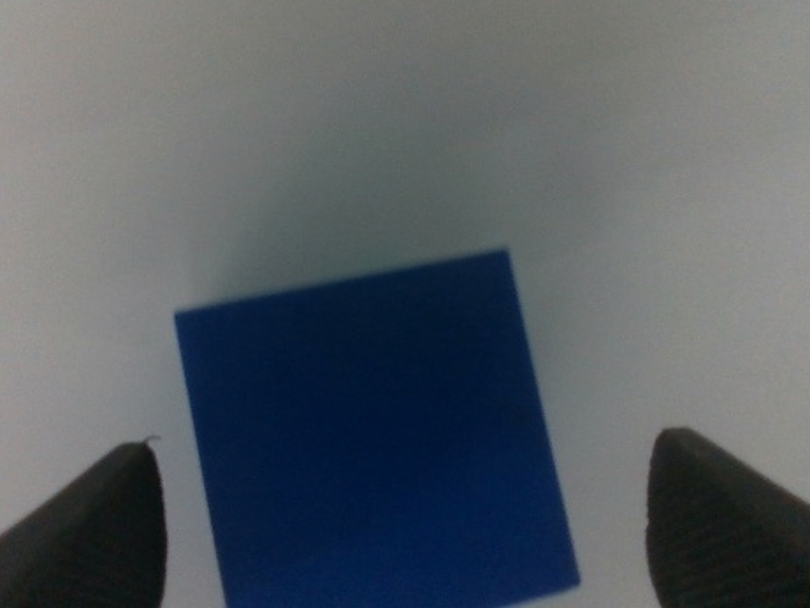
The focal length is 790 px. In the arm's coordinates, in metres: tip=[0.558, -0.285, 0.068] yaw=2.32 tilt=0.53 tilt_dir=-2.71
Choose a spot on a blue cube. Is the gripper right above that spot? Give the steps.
Blue cube: pixel (383, 494)
Going straight down, the gripper lands at: (386, 473)
Error right in the image: about -0.001 m
Error up in the image: about -0.004 m
Image right, in the arm's axes = (cos(yaw), sin(yaw)) = (cos(2.32), sin(2.32)) = (-0.681, 0.732)
Image up, in the arm's axes = (-sin(yaw), cos(yaw)) = (-0.732, -0.681)
Move = error right * image right + error up * image up = -0.001 * (-0.681, 0.732) + (-0.004) * (-0.732, -0.681) = (0.004, 0.002) m
Target = tip + move = (0.558, -0.285) + (0.004, 0.002) = (0.562, -0.283) m
Distance to move = sqrt(0.004^2 + 0.002^2) = 0.004 m
Lined up (within 0.02 m)? 0.004 < 0.02, so yes
